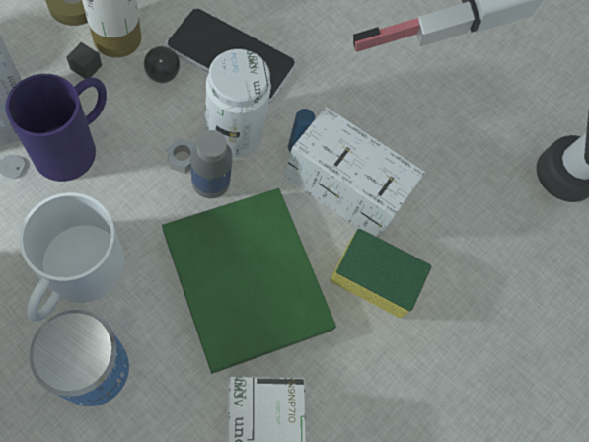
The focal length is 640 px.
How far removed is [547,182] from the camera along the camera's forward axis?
0.762 m

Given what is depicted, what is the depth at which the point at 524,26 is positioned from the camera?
2.824 ft

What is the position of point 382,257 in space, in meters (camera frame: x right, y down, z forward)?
(0.091, 0.037, 0.675)

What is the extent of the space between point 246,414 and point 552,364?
339 mm

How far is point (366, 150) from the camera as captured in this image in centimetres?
67.9

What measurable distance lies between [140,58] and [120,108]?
0.239 feet

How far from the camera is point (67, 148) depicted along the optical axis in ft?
2.096

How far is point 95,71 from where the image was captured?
2.462 feet

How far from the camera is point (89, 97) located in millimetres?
741

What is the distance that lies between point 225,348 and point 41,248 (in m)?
0.219

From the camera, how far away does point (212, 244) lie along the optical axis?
675 mm

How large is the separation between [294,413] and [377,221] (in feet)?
0.723

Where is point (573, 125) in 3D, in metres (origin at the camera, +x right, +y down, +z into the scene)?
(0.341, -0.117, 0.814)

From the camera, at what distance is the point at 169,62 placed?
72.7 centimetres

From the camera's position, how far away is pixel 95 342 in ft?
1.756

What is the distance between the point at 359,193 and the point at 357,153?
46 millimetres

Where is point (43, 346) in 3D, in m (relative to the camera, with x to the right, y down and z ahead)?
(-0.213, 0.107, 0.528)
